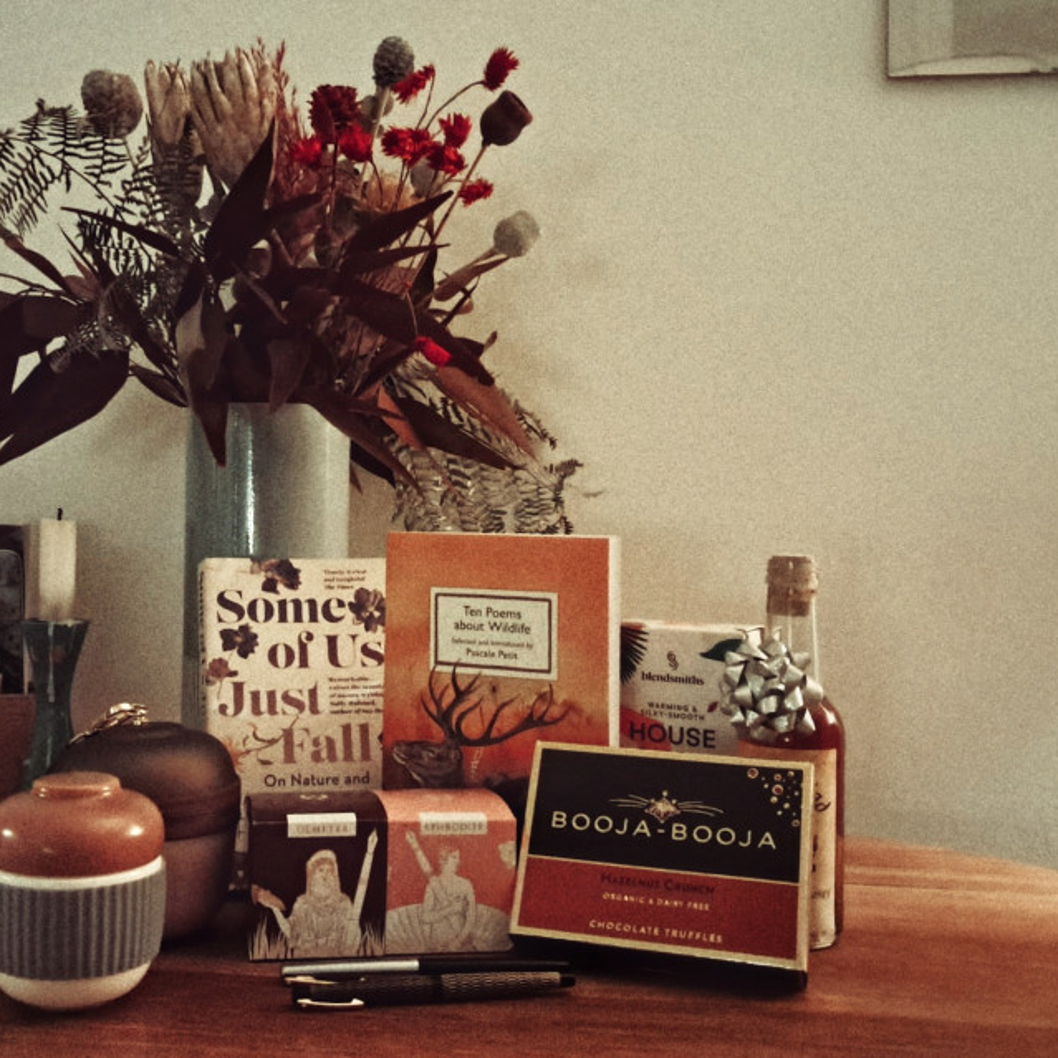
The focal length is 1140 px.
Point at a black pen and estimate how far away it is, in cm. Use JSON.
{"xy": [416, 966], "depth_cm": 56.0}
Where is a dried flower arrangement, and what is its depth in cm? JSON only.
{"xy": [252, 270], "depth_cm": 72.6}
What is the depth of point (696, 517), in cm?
93.5
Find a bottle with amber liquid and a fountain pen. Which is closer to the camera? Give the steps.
Bottle with amber liquid: at (812, 737), depth ≈ 61.0 cm
Fountain pen: at (424, 987), depth ≈ 53.5 cm
Compare the depths: 53.5 < 61.0
Answer: fountain pen
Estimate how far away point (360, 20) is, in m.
0.965
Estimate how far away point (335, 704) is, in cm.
70.7
